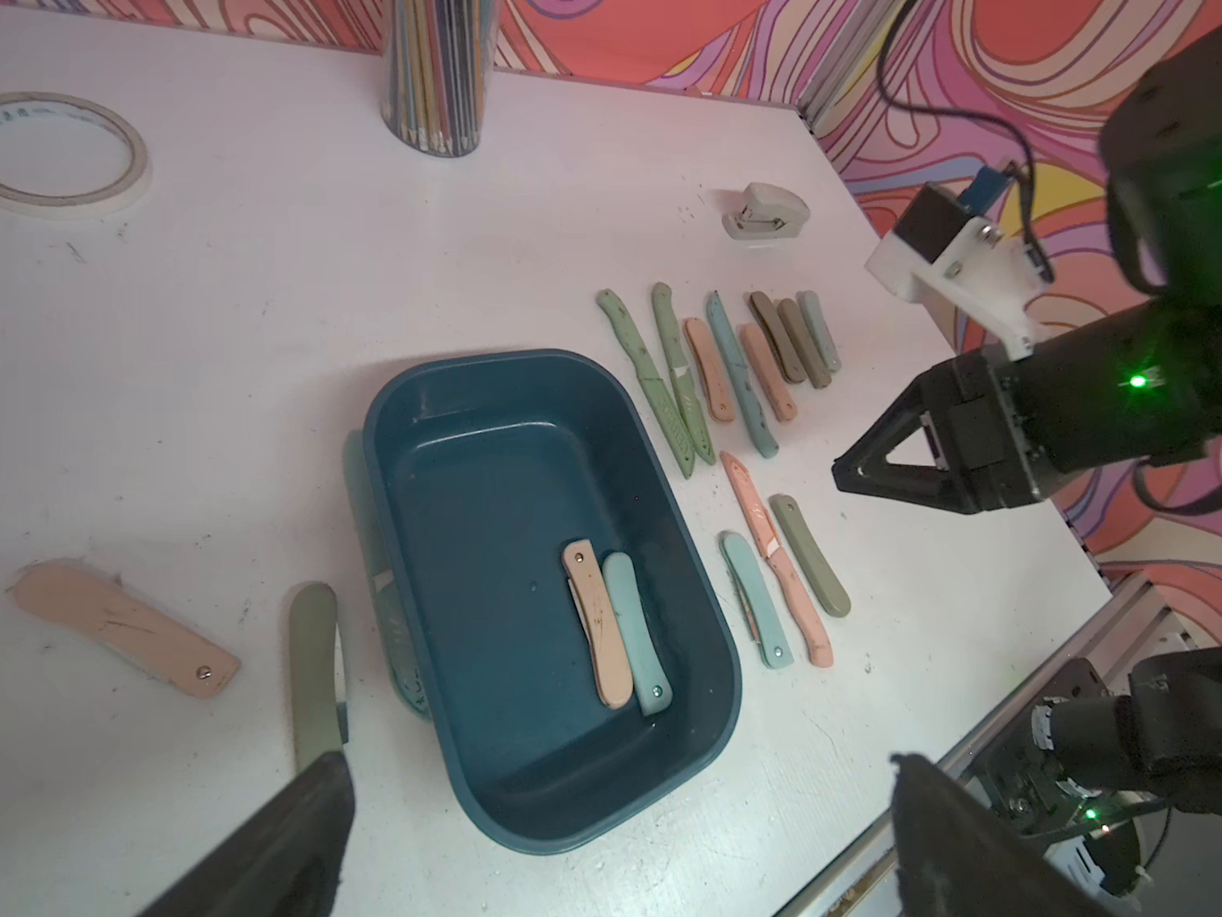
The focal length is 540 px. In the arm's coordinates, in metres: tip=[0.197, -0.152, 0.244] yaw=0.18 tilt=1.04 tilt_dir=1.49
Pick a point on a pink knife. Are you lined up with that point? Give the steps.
Pink knife: at (819, 651)
Going straight down, the gripper lands at: (462, 796)
Offset right in the image ≈ 0.253 m
Offset up in the image ≈ 0.086 m
Image right, in the arm's axes = (cos(yaw), sin(yaw)) = (cos(0.18), sin(0.18)) = (0.984, 0.179)
Image up, in the arm's axes = (-sin(yaw), cos(yaw)) = (-0.179, 0.984)
Move = offset right × image right + offset up × image up = 0.253 × (0.984, 0.179) + 0.086 × (-0.179, 0.984) = (0.234, 0.130) m
Target = tip + move = (0.197, -0.152) + (0.234, 0.130) = (0.431, -0.022) m
Length of the move = √(0.234² + 0.130²) = 0.268 m
Lined up (within 0.02 m)? 0.268 ≥ 0.02, so no
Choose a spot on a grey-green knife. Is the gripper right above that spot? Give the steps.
Grey-green knife: at (685, 389)
Going straight down, the gripper lands at: (462, 796)
Offset right in the image ≈ 0.153 m
Offset up in the image ≈ 0.276 m
Image right, in the arm's axes = (cos(yaw), sin(yaw)) = (cos(0.18), sin(0.18)) = (0.984, 0.179)
Image up, in the arm's axes = (-sin(yaw), cos(yaw)) = (-0.179, 0.984)
Move = offset right × image right + offset up × image up = 0.153 × (0.984, 0.179) + 0.276 × (-0.179, 0.984) = (0.101, 0.299) m
Target = tip + move = (0.197, -0.152) + (0.101, 0.299) = (0.298, 0.147) m
Length of the move = √(0.101² + 0.299²) = 0.316 m
Lined up (within 0.02 m)? 0.316 ≥ 0.02, so no
